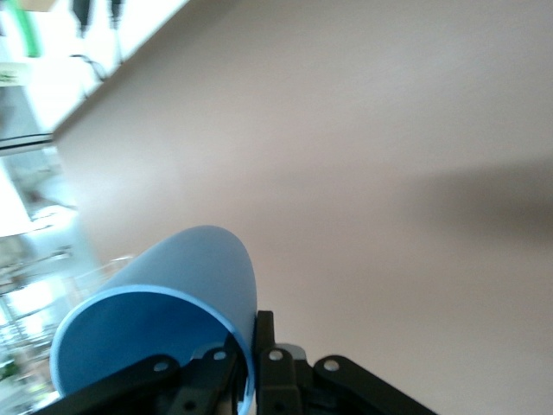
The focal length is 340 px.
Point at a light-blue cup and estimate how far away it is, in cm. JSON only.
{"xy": [185, 294], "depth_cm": 11.0}
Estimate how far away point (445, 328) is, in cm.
40.8
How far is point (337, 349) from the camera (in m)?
0.550
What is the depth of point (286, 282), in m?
0.580
